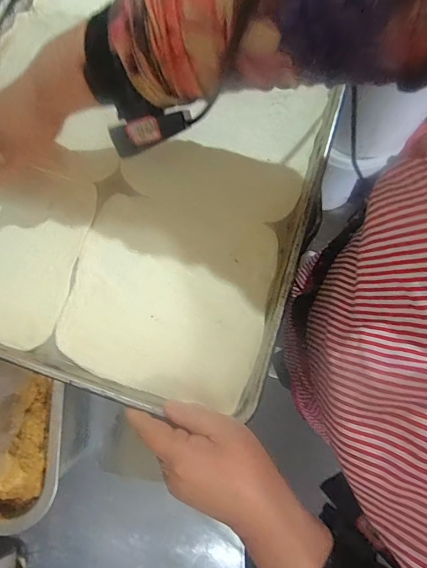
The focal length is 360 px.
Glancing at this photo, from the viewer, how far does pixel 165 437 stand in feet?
0.873

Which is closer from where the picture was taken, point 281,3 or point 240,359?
point 281,3

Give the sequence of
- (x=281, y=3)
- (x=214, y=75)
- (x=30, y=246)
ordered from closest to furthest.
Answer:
(x=281, y=3)
(x=214, y=75)
(x=30, y=246)

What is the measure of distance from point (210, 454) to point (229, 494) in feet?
0.092

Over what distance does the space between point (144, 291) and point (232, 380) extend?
11.5cm

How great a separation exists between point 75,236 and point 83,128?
121 millimetres

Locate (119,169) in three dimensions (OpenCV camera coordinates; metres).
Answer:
(-0.101, -0.120, 0.362)

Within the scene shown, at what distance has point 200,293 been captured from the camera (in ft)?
1.107

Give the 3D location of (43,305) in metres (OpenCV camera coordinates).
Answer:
(-0.168, 0.022, 0.332)

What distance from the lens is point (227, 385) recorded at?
31.9 centimetres

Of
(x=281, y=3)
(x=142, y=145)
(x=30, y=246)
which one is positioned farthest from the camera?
(x=30, y=246)

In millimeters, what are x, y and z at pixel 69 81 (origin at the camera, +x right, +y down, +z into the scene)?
(-115, -160, 269)

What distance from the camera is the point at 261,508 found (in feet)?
0.814

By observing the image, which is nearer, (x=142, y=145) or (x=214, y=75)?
(x=214, y=75)

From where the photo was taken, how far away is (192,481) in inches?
9.84

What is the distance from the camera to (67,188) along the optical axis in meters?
0.356

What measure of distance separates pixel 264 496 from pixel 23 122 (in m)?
0.345

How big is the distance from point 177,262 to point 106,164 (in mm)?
131

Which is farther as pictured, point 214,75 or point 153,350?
point 153,350

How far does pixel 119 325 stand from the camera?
32.5cm

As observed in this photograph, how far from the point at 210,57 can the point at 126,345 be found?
24.0 cm

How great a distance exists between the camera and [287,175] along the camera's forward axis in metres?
0.363

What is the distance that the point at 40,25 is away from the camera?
40.5 cm
